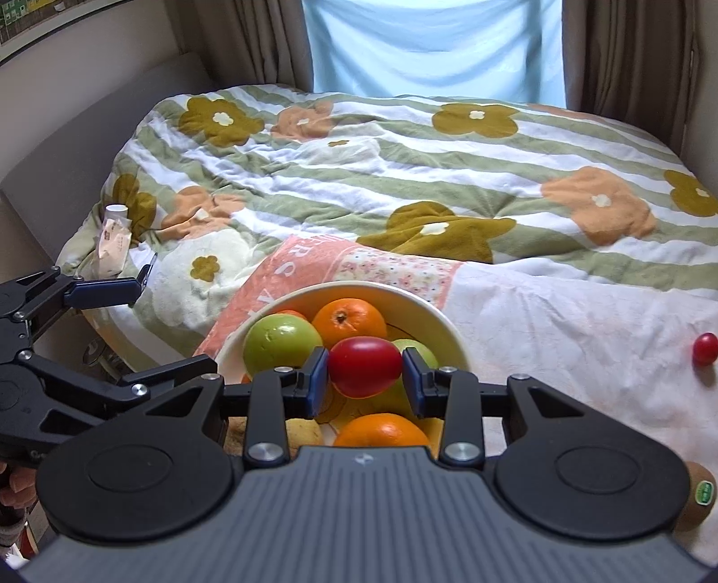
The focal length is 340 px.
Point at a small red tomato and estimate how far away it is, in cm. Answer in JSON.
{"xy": [365, 365], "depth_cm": 13.2}
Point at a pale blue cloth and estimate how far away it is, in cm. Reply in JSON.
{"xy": [482, 49], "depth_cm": 107.7}
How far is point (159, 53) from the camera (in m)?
1.06
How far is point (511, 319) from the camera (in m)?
0.26
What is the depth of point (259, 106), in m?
1.17
